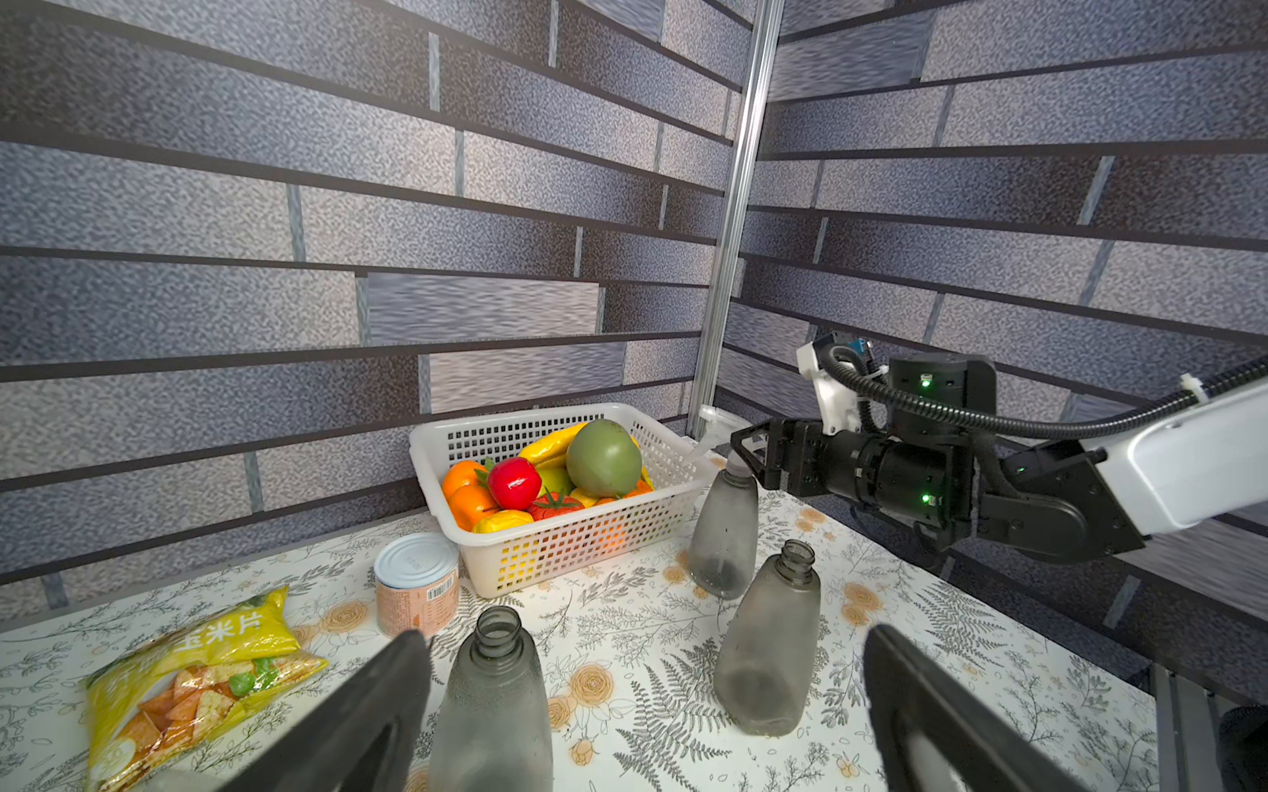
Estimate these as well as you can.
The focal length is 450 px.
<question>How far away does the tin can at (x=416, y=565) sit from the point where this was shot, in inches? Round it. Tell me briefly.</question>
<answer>The tin can at (x=416, y=565) appears at a camera distance of 17 inches.</answer>
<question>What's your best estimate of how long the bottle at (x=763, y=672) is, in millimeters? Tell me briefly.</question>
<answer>Tip to tip, the bottle at (x=763, y=672) measures about 164 millimeters.</answer>
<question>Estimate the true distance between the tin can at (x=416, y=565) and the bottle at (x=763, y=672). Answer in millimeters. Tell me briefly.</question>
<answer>Going straight from the tin can at (x=416, y=565) to the bottle at (x=763, y=672) covers 331 millimeters.</answer>
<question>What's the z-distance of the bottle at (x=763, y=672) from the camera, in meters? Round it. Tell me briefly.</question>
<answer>The bottle at (x=763, y=672) appears at a camera distance of 0.38 meters.</answer>
